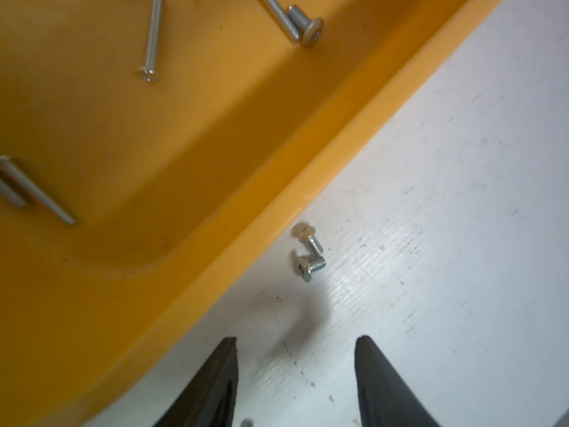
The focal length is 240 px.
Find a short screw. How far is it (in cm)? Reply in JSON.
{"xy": [306, 236], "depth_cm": 11.2}
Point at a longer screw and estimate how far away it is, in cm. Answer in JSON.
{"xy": [292, 27], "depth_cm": 10.7}
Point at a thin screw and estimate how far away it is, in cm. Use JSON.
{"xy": [149, 73], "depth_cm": 9.9}
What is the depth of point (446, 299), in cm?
12.8
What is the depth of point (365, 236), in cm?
12.0
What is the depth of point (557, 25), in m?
0.13
